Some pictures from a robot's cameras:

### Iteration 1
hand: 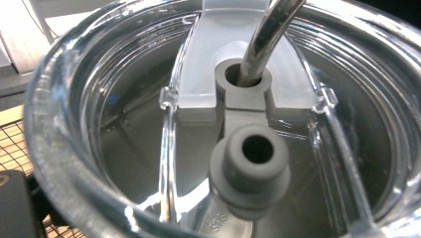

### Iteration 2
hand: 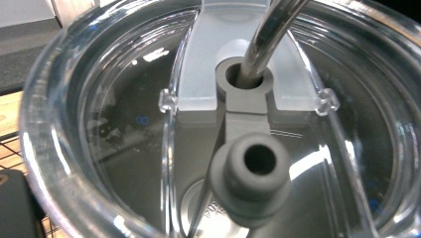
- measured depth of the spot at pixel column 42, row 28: 138cm.
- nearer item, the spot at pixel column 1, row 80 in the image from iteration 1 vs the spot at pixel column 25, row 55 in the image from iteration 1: The spot at pixel column 1, row 80 in the image from iteration 1.
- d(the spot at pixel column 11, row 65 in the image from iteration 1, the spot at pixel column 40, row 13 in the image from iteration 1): 43cm.
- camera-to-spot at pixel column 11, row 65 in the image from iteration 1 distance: 149cm.
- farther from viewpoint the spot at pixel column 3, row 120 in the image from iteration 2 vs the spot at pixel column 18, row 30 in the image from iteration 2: The spot at pixel column 18, row 30 in the image from iteration 2.
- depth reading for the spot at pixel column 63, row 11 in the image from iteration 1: 160cm.
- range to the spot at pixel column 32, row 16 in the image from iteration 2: 133cm.
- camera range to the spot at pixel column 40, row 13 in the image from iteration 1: 156cm.
